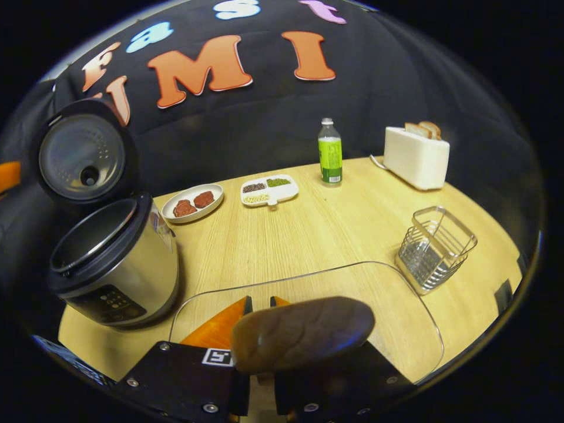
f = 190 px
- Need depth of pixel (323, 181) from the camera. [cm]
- 53.3 cm.
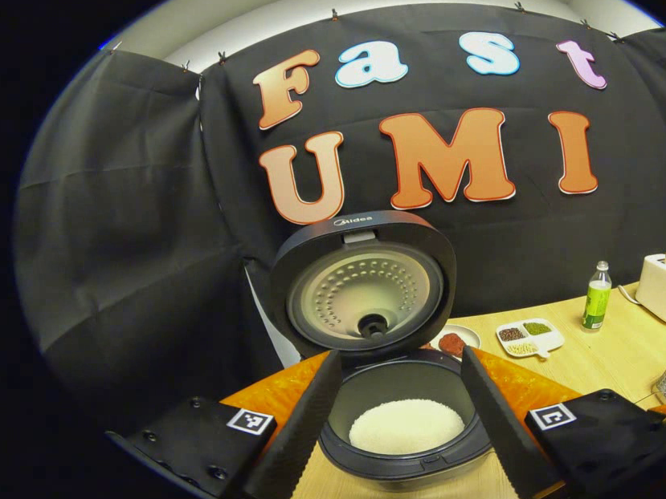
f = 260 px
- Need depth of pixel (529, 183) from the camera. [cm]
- 54.2 cm.
